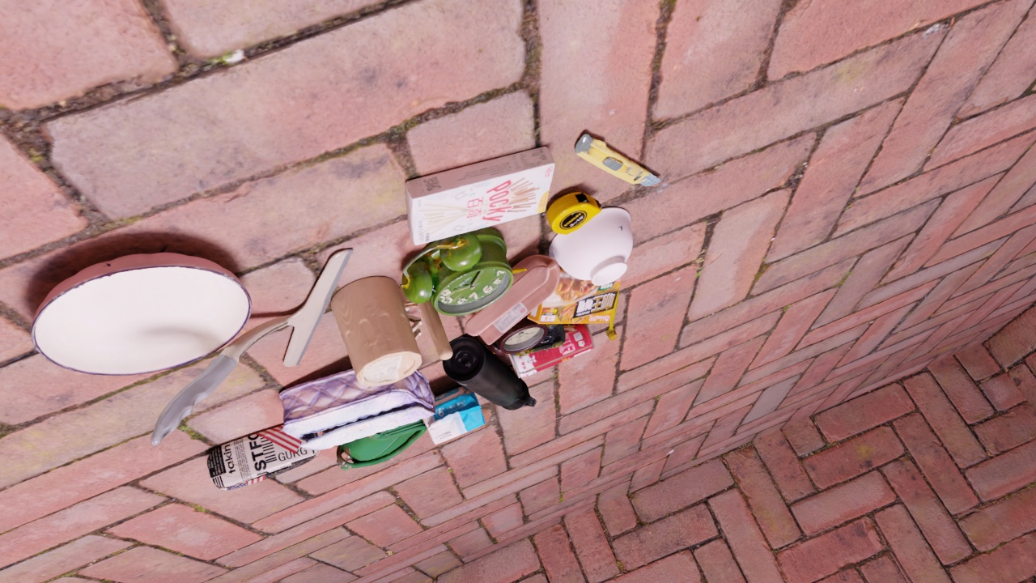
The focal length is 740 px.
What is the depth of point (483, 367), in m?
1.147
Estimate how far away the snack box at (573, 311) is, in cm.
104.8
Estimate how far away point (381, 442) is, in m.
1.146
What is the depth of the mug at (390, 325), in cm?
88.3
